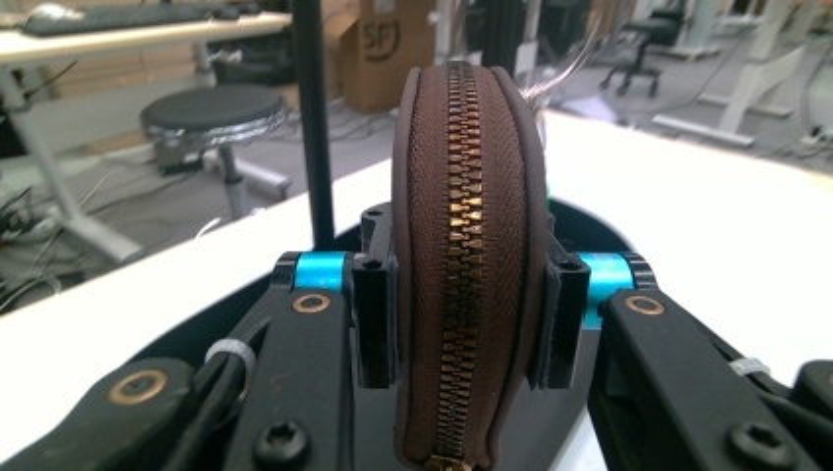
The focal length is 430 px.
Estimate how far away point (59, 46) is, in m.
0.896
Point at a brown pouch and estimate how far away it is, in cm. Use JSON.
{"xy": [470, 193], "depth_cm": 7.5}
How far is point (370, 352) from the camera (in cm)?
8.4
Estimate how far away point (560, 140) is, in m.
0.465
